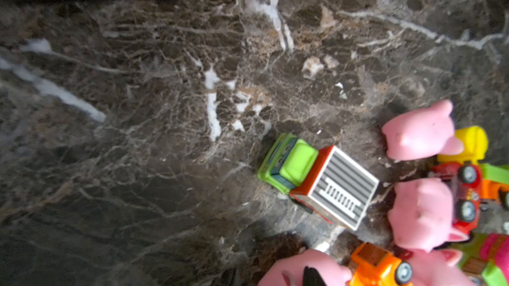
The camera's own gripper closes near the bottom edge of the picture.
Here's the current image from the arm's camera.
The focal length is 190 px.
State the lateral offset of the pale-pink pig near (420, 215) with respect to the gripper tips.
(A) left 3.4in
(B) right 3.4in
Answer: B
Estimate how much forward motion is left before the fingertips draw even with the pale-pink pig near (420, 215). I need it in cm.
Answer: 2.6cm.
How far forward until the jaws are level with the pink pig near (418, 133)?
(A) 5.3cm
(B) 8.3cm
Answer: A
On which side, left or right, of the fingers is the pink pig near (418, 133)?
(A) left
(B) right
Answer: B
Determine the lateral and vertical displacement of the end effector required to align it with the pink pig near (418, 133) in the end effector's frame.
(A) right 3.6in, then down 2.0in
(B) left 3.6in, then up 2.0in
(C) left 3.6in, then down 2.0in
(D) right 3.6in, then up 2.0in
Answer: D
